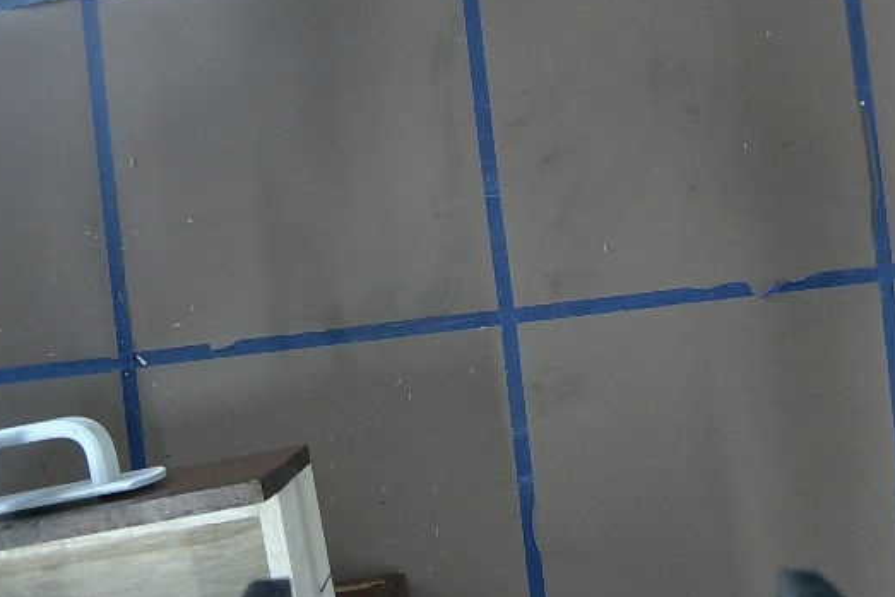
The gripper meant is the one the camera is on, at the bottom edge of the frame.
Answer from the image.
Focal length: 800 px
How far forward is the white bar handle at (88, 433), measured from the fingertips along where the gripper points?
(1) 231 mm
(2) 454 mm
1
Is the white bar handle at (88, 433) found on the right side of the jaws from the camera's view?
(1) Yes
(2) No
2
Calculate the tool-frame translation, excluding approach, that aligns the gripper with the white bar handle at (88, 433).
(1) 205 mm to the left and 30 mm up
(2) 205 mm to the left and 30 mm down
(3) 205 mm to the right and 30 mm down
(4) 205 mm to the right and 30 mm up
2
